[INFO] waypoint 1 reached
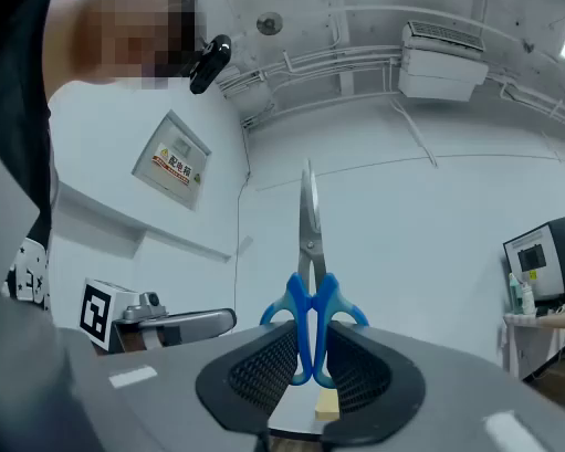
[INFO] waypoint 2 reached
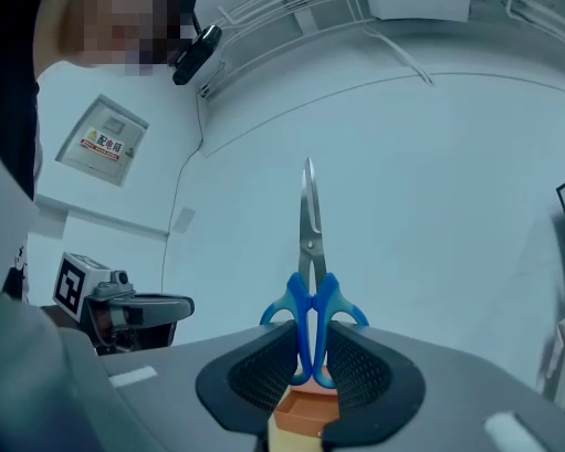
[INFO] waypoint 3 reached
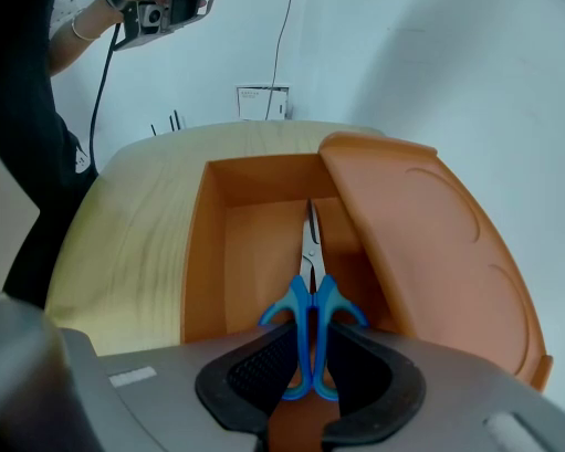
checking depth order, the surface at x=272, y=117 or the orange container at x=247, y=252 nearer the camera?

That's the orange container at x=247, y=252.

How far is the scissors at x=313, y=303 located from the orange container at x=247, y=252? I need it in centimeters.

Close to 7.2 centimeters.

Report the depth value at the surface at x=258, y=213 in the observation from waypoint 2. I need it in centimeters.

86.0 centimeters or so.

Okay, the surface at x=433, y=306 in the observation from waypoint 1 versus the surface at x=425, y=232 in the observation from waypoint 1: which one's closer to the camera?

Going with the surface at x=433, y=306 in the observation from waypoint 1.

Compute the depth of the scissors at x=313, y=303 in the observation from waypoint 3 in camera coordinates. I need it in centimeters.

Estimated at 10.1 centimeters.

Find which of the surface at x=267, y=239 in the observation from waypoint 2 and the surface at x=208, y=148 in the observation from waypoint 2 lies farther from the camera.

the surface at x=208, y=148 in the observation from waypoint 2

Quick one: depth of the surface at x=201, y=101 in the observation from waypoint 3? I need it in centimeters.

Estimated at 84.1 centimeters.

